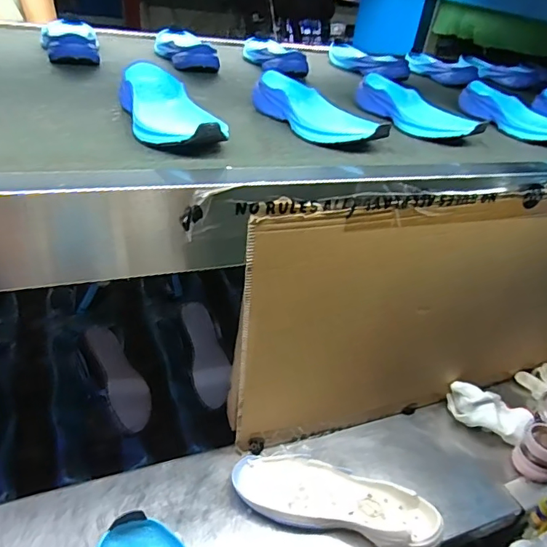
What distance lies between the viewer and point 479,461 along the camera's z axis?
763 mm

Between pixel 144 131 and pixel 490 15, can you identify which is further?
pixel 490 15

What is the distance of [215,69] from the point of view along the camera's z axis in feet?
2.86

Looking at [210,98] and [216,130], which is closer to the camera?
[216,130]

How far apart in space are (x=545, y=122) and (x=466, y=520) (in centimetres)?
64.3

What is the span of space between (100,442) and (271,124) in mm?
602

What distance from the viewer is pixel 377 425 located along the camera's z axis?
781 millimetres

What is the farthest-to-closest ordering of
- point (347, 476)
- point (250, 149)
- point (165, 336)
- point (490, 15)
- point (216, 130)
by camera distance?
point (490, 15) → point (165, 336) → point (347, 476) → point (250, 149) → point (216, 130)

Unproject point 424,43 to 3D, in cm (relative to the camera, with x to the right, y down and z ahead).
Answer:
(42.9, -64.2, 142.1)

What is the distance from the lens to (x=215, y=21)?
6.646ft

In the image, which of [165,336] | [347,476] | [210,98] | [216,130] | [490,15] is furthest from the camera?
[490,15]

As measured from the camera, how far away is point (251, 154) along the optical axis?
55.8 centimetres

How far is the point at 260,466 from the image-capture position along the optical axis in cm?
66.2

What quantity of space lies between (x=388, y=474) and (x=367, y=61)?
2.760ft

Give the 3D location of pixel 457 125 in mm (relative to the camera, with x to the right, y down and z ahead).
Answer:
(260, -206, 695)

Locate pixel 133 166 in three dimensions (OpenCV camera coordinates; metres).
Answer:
(-0.139, -0.105, 0.490)

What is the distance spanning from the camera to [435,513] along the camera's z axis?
603mm

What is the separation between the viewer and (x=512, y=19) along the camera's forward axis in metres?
1.18

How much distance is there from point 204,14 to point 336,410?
1.84 m

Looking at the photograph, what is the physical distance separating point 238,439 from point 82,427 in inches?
11.78

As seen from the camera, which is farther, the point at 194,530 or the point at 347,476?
the point at 347,476

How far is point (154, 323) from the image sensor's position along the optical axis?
1002 millimetres

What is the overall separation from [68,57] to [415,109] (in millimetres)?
542
